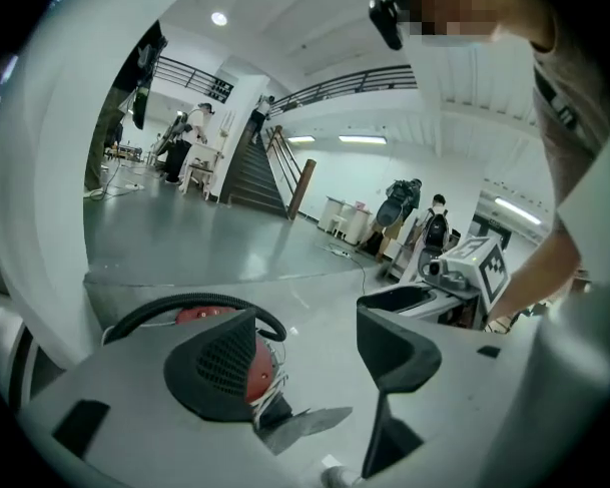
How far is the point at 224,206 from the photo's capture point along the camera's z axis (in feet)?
6.136

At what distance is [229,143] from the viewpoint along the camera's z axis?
5.587 ft

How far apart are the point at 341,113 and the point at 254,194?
2347 mm

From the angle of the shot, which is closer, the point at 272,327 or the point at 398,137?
the point at 272,327

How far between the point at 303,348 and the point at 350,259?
129.8cm

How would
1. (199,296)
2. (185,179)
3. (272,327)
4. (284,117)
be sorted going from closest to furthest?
(199,296) < (272,327) < (185,179) < (284,117)

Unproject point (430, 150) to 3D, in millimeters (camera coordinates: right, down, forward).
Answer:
(2466, -1817, 2147)

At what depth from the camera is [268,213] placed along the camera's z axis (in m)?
2.607

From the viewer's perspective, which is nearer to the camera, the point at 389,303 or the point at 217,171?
the point at 389,303

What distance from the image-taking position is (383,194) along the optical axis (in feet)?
9.462

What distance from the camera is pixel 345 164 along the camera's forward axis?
11.615 ft

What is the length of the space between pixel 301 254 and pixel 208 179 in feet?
5.838

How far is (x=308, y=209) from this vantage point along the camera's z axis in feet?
14.335

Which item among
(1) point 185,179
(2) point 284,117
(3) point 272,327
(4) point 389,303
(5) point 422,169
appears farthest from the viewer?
(2) point 284,117

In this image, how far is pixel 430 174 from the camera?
7.258 feet

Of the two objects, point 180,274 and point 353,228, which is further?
point 353,228

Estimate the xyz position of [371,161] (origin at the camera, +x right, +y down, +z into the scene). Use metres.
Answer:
(1.537, -1.904, 3.063)

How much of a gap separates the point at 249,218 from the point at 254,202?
83.6cm

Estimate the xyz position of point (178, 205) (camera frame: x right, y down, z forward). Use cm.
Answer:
(-125.5, -36.9, 121.9)

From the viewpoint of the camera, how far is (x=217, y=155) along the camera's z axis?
1.823 meters

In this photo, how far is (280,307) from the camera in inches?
35.34

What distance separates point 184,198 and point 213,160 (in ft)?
2.569

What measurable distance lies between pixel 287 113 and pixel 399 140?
2948 millimetres
